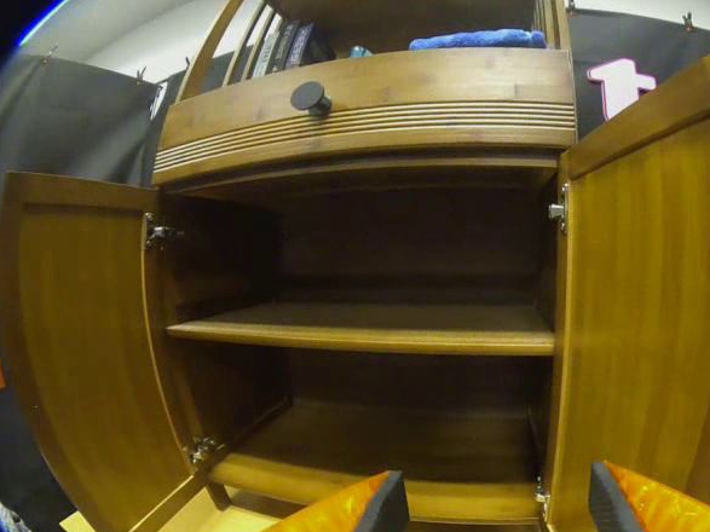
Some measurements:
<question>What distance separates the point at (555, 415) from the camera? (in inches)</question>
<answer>15.1 inches</answer>
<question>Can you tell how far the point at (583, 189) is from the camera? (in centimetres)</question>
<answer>31.7 centimetres</answer>
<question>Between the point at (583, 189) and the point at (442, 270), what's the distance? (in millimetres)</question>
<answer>488 millimetres</answer>
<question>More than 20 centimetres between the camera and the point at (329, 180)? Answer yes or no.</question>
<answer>yes</answer>
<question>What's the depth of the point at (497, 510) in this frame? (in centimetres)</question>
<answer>43.8 centimetres</answer>
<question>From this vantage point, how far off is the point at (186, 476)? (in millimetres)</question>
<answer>545 millimetres</answer>
